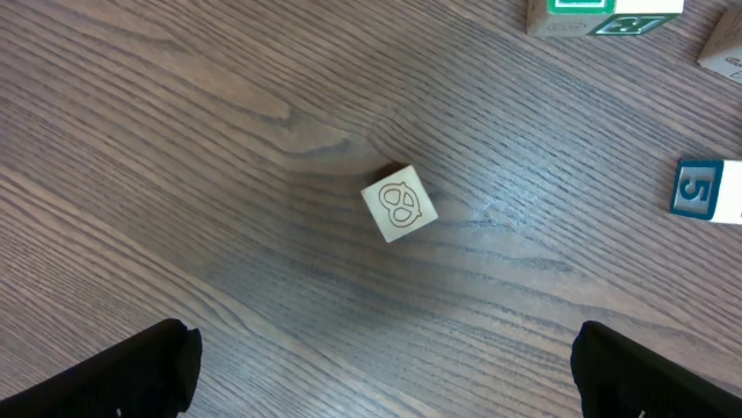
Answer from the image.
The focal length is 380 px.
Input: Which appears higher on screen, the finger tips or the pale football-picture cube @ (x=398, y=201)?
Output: the pale football-picture cube @ (x=398, y=201)
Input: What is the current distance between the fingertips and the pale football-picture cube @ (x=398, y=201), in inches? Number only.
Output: 4
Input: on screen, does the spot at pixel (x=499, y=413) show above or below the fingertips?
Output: below
